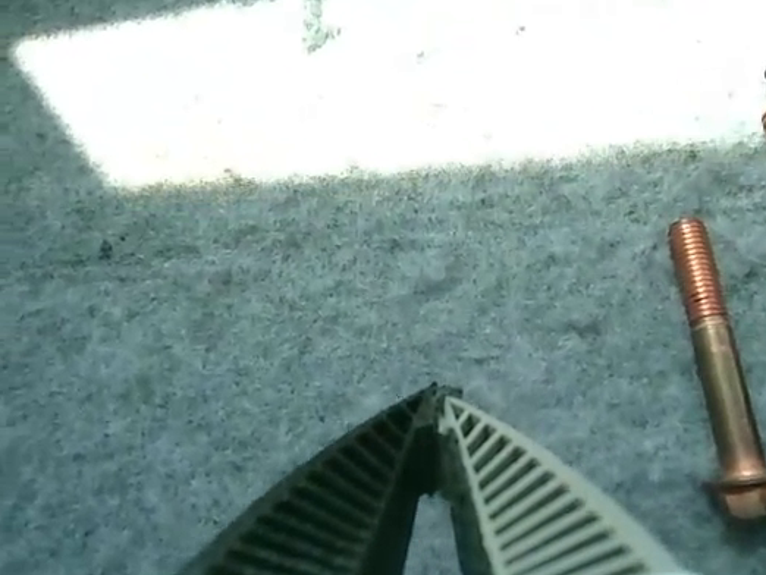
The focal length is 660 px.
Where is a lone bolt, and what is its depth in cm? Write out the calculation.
Position in the image: (725, 370)
Edges: (670, 252), (764, 516)
Size in pixels = sqrt((764 - 670)^2 + (516 - 252)^2) = 280 px
Actual size: about 6.6 cm
Depth = focal length * actual size / size in pixels = 660 * 6.6 / 280 = 15.6 cm
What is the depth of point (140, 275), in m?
0.198
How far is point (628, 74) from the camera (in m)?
0.191
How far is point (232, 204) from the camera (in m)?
0.200
